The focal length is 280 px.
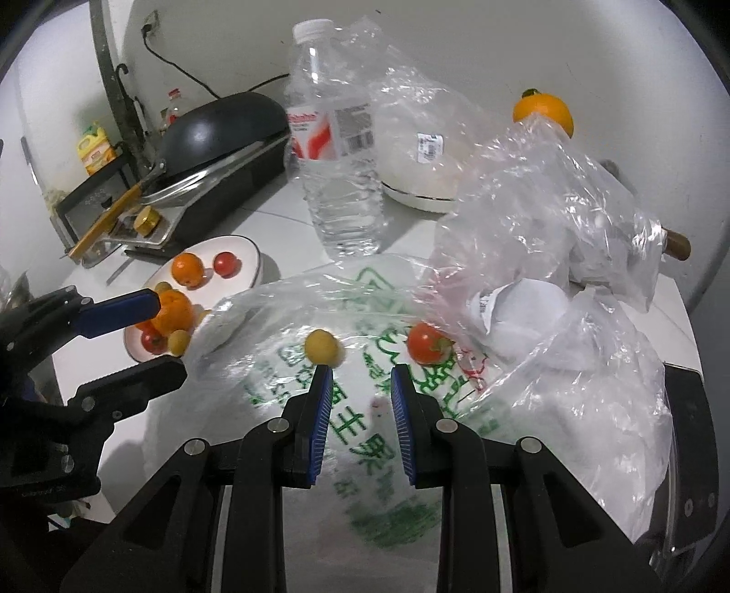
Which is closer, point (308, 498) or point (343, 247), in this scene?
point (308, 498)

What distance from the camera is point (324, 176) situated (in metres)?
0.210

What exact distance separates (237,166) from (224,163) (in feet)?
0.102

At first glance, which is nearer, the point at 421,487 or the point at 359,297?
the point at 421,487

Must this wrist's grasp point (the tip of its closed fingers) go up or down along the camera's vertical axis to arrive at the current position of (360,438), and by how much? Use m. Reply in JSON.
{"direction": "down", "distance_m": 0.051}

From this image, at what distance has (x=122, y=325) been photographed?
0.383 ft

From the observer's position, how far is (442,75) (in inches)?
14.35

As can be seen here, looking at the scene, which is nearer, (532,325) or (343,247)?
(532,325)

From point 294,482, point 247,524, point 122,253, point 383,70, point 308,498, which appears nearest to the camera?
point 247,524

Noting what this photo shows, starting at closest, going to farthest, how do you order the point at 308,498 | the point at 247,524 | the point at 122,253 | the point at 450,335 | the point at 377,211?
the point at 247,524
the point at 308,498
the point at 450,335
the point at 377,211
the point at 122,253

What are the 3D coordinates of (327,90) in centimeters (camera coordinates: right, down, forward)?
(-2.4, -14.8, 15.9)

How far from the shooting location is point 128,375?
81 mm

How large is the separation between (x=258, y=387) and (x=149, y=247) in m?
0.246

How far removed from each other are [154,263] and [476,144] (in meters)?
0.481

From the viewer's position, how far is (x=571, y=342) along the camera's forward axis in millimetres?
128

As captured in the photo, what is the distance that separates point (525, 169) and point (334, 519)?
230mm

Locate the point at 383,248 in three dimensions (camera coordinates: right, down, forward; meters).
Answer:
(0.023, -0.051, 0.285)

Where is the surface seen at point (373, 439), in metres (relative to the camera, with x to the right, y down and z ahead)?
(0.008, 0.088, 0.158)

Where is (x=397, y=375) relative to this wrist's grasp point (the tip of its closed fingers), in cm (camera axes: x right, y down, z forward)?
(1.4, -0.5, -1.9)

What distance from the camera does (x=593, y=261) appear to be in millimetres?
111

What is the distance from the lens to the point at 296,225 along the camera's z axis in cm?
34.7

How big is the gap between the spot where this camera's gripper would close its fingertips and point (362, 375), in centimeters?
6.4

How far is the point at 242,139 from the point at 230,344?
35.6 centimetres

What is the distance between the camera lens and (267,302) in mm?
195

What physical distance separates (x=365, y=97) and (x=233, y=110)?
0.341 m

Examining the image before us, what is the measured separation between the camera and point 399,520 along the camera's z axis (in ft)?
0.393

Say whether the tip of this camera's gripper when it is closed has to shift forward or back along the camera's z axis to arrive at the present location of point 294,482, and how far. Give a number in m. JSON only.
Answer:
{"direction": "back", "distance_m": 0.066}
